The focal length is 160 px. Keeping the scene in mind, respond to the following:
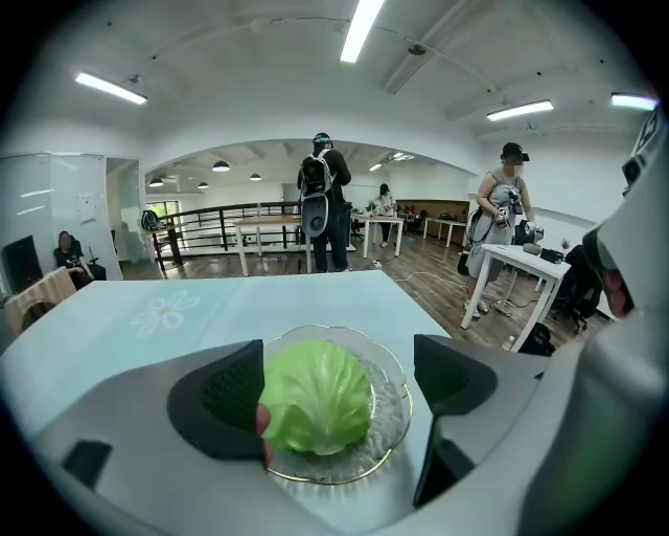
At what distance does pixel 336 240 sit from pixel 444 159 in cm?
327.7

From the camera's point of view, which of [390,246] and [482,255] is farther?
[390,246]

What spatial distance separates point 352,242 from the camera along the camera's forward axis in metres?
3.910

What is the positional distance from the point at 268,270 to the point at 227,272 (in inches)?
24.94

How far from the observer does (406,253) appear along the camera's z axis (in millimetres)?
3195

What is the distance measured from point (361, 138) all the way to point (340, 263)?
2333 mm

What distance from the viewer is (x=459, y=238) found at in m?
4.110

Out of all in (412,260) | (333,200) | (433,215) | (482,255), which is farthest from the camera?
(433,215)

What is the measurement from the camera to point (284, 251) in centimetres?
298.2

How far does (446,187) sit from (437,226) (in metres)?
1.390

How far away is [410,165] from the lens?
4887 millimetres

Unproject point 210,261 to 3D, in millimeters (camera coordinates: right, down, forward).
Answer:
(-2328, -112, 2475)

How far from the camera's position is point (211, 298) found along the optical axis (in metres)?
0.272

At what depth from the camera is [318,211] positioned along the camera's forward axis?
1.595 metres

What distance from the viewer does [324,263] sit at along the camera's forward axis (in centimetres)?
201.0

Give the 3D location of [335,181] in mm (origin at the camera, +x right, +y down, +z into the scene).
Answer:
(-14, -911, 1557)

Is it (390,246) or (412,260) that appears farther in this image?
(390,246)

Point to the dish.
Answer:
[389,420]
